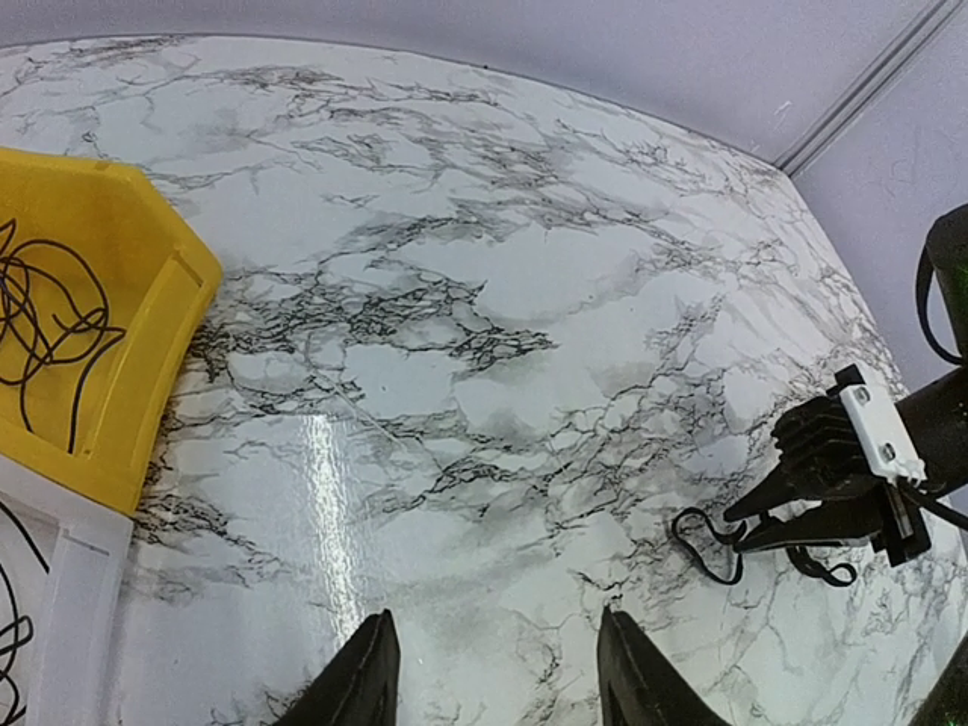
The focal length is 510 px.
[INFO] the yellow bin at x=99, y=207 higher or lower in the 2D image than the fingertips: higher
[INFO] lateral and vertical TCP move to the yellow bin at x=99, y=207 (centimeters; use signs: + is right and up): [-16.8, +8.2]
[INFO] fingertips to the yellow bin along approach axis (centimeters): 11.5
